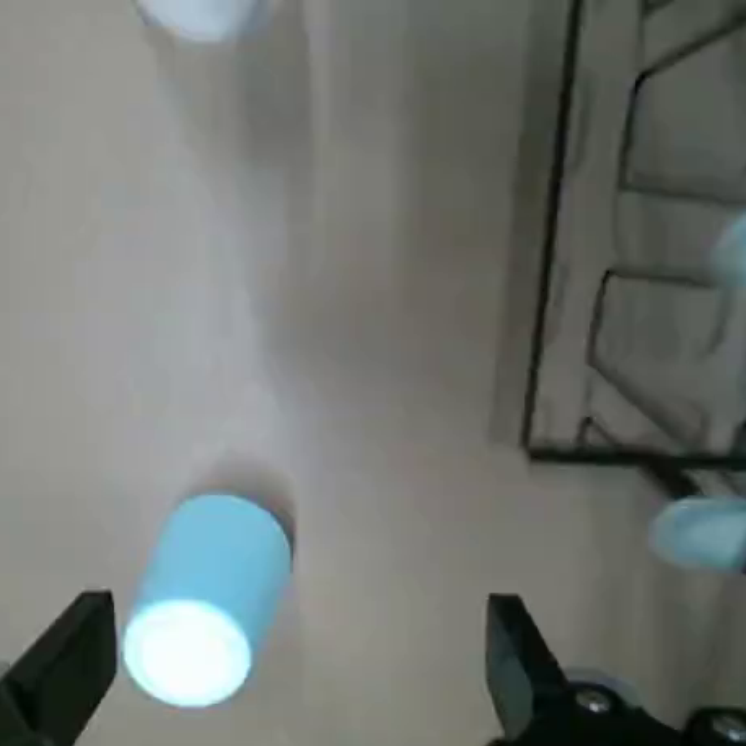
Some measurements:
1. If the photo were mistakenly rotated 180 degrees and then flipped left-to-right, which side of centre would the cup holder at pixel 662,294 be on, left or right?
right
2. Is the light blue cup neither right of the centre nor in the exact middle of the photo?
yes
